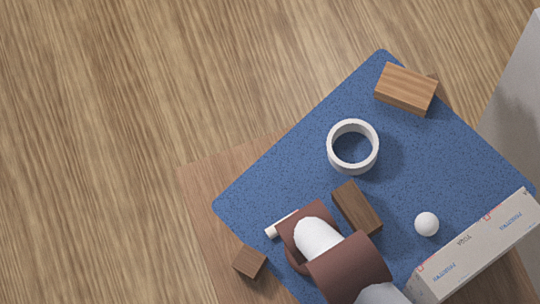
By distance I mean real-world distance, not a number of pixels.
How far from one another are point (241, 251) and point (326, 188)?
0.19 metres

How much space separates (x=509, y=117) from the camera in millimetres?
1696

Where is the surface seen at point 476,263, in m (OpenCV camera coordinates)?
(0.286, 0.155, 1.060)

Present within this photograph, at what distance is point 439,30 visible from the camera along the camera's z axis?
2257 millimetres

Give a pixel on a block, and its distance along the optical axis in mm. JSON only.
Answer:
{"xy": [405, 89], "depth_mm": 1401}

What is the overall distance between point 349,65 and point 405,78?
85.4 centimetres

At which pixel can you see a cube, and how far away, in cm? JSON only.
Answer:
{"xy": [249, 262], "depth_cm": 133.5}

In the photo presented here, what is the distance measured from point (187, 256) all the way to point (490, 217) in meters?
1.20

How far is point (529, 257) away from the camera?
6.313 ft

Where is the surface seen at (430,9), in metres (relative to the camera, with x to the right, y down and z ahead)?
(0.472, -0.421, 2.279)

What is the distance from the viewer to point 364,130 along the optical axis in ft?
4.60

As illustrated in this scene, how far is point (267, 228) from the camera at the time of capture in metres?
1.38

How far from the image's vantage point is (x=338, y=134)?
1.42m

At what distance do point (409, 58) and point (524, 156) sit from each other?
642 millimetres

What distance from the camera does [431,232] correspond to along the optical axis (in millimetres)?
1331

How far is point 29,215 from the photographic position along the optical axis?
7.265 feet
